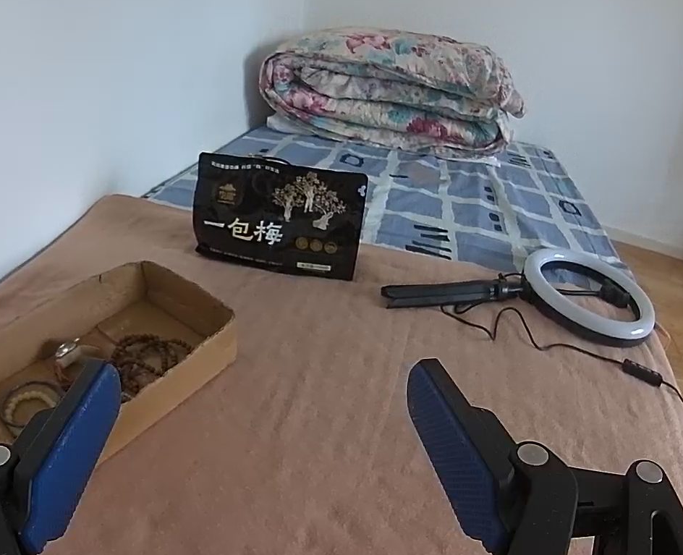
How far apart, point to point, are pixel [23, 457] and pixel [558, 367] in centimeters? No need to be exact.
about 57cm
How far apart, point to point, are pixel [6, 74] and pixel [557, 30] in centimeters? No need to be exact.
about 164cm
How far apart, point to point, are pixel [255, 298] and pixel [528, 52] in centimeters? No need to be exact.
about 140cm
